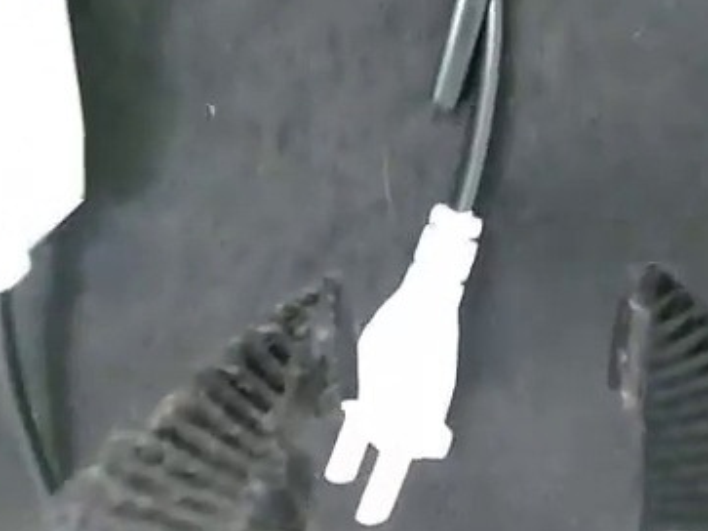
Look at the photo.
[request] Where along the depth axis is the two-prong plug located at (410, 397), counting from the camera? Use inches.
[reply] 6.3
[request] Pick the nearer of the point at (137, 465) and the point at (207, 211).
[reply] point at (137, 465)
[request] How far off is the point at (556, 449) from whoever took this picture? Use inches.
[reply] 6.8
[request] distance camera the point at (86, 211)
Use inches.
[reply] 6.3
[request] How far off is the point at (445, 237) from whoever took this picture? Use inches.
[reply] 6.0
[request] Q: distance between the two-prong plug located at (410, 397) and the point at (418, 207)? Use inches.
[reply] 1.3
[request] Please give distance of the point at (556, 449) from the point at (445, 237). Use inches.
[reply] 2.0
